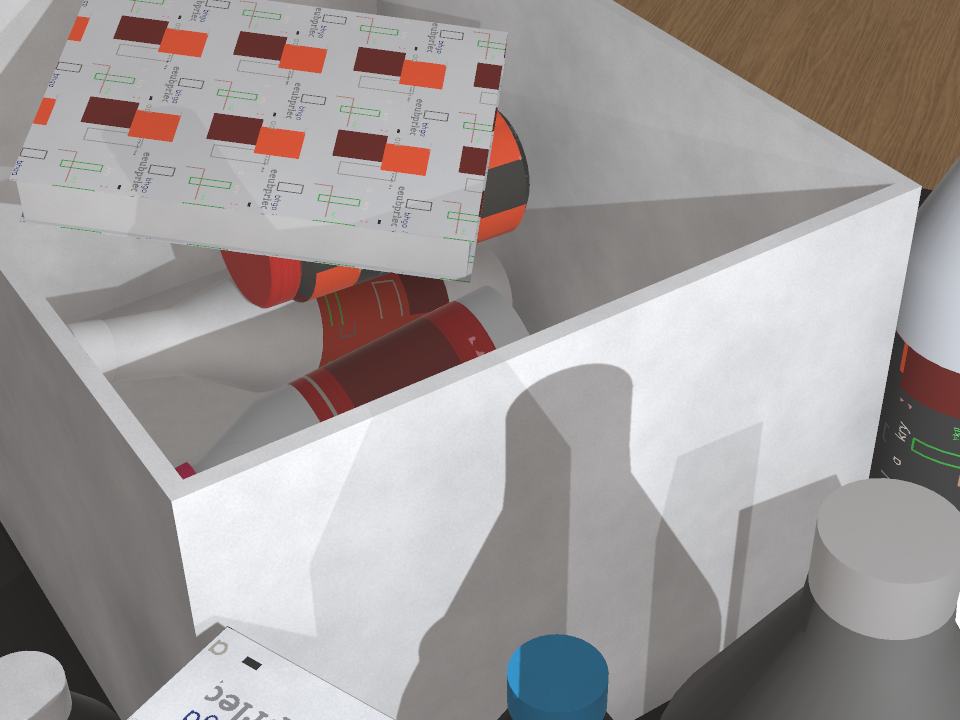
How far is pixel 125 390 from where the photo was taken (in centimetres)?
84.6

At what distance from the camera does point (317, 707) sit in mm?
463

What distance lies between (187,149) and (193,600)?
0.830 ft

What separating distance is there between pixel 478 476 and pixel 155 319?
258 mm

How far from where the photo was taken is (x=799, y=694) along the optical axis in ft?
1.086

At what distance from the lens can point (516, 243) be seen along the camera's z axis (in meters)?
0.856

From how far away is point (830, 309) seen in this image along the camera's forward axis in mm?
597

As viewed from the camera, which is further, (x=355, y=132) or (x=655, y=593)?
(x=355, y=132)

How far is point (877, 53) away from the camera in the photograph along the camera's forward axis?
3115 mm

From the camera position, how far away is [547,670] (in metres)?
0.473

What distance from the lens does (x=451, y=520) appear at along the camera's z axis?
0.537m

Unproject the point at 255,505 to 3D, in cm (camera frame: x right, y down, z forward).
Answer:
(-6.7, 4.4, 48.1)

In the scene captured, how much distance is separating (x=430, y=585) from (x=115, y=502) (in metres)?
0.109

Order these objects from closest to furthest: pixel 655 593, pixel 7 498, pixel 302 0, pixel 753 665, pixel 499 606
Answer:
pixel 753 665, pixel 499 606, pixel 655 593, pixel 7 498, pixel 302 0

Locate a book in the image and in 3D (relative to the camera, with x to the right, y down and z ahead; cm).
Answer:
(269, 132), at (-9.0, -9.8, 68.8)

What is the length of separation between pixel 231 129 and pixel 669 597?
270mm

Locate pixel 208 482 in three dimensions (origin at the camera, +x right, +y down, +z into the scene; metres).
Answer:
(-0.079, 0.036, 0.468)

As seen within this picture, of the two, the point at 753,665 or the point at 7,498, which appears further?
the point at 7,498
